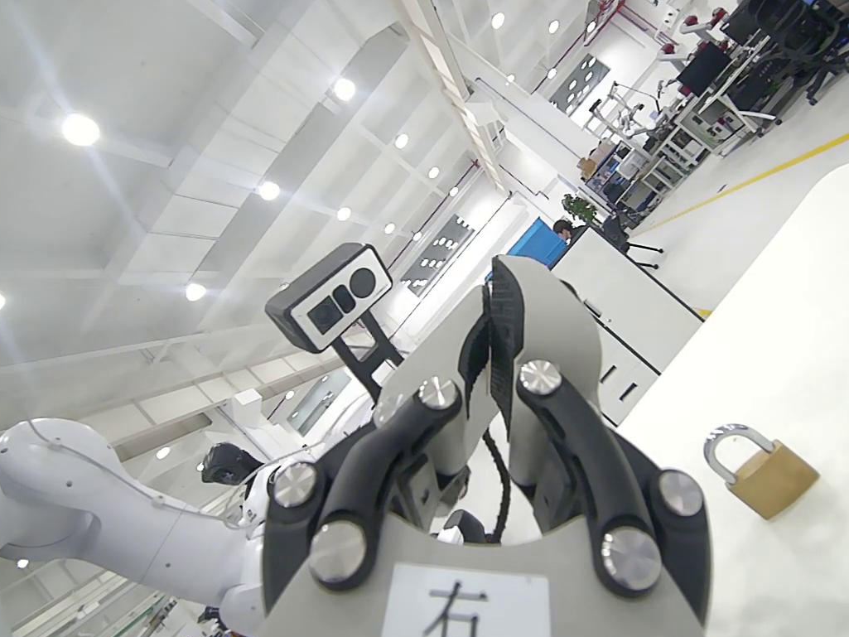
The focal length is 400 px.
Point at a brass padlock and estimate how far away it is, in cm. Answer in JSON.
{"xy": [772, 481], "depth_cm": 23.2}
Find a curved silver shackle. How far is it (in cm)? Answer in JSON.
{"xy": [720, 432], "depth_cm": 24.4}
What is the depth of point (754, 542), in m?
0.23
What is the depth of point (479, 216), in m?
6.80
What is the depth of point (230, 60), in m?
3.36
